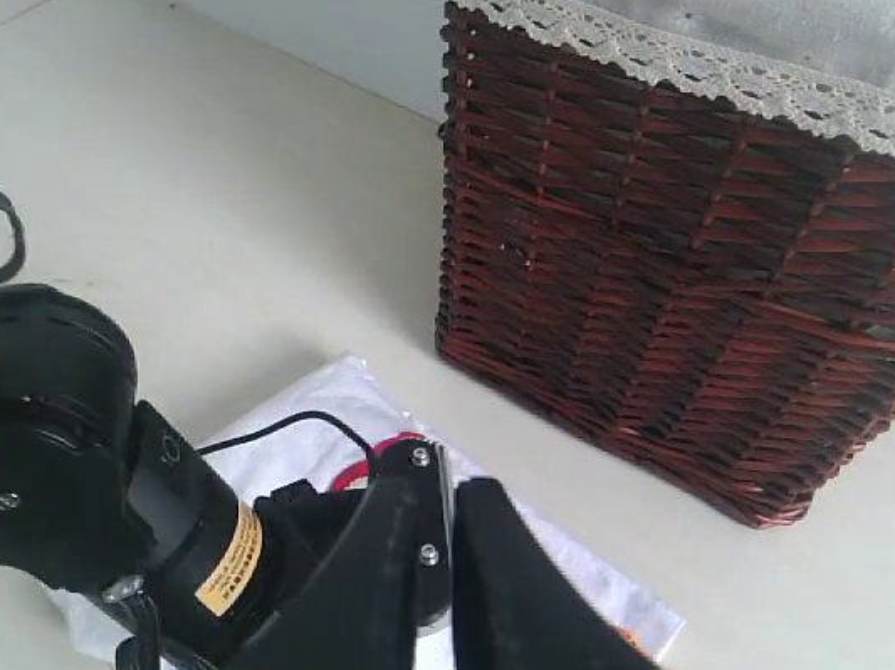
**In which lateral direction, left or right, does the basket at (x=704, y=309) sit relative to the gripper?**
right

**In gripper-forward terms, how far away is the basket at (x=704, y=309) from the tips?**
30 centimetres

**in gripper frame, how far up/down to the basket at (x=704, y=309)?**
down 8 centimetres

